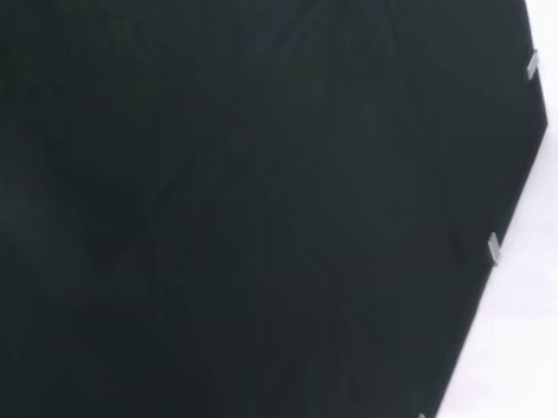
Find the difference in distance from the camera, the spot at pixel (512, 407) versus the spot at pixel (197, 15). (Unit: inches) About 14.0 inches
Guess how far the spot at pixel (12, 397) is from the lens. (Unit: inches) About 14.3 inches
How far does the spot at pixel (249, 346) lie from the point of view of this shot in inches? About 20.6 inches
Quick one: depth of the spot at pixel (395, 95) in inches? About 26.9 inches
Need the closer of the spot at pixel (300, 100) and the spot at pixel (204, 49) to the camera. The spot at pixel (204, 49)
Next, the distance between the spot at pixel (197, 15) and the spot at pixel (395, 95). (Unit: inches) About 11.1 inches
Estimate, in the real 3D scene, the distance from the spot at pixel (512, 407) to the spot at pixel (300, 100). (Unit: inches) About 18.0 inches
